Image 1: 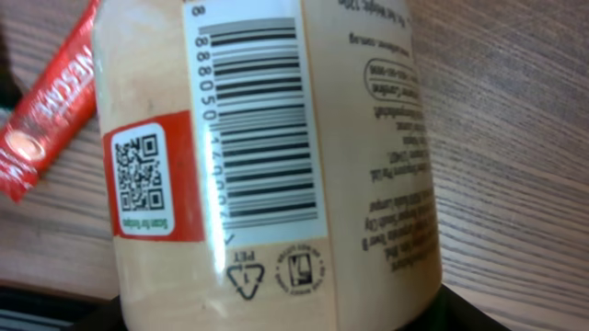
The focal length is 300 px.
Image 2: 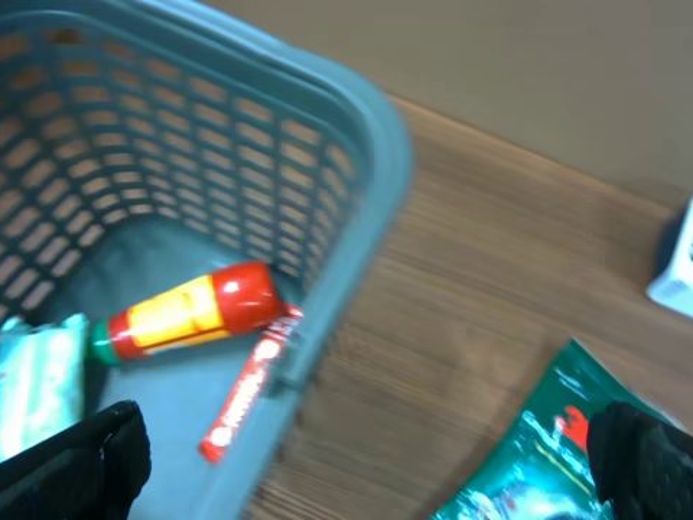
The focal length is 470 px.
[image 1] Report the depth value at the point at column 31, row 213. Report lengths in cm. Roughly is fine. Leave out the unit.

20

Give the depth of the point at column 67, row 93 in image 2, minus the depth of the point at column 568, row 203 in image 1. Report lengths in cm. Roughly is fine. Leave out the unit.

18

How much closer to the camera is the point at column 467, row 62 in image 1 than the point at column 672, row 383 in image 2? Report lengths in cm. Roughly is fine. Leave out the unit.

36

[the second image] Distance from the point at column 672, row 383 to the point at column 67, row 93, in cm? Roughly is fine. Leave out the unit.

65

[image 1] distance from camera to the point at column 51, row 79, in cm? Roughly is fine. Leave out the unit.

14

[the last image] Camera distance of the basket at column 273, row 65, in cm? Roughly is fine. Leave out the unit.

28

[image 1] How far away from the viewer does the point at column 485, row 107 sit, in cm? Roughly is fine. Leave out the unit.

15

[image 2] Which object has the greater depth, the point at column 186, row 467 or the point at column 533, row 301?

point at column 533, row 301

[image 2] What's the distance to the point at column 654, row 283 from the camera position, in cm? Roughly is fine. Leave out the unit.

53

